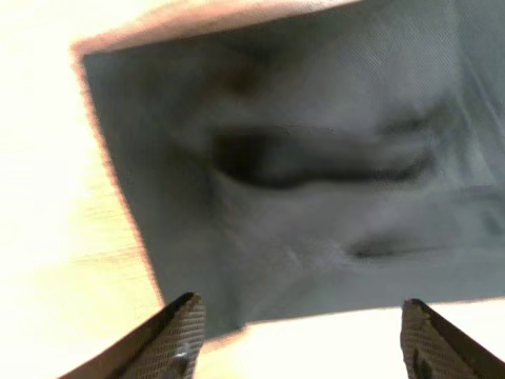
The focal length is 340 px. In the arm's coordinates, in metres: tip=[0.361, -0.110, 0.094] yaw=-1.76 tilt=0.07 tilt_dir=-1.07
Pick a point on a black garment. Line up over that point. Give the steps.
Black garment: at (374, 151)
Spot straight below the gripper: (293, 176)
Error right in the picture ≈ 0.043 m
Error up in the picture ≈ 0.014 m
Picture right, in the arm's axes = (cos(yaw), sin(yaw)) = (cos(-1.76), sin(-1.76)) = (-0.188, -0.982)
Picture up, in the arm's axes = (-sin(yaw), cos(yaw)) = (0.982, -0.188)
Move = error right × picture right + error up × picture up = 0.043 × (-0.188, -0.982) + 0.014 × (0.982, -0.188) = (0.006, -0.045) m
Target = tip + move = (0.361, -0.110) + (0.006, -0.045) = (0.367, -0.155) m
Length of the move = √(0.006² + (-0.045)²) = 0.045 m
Lined up before the move (within 0.02 m)? 0.045 ≥ 0.02, so no
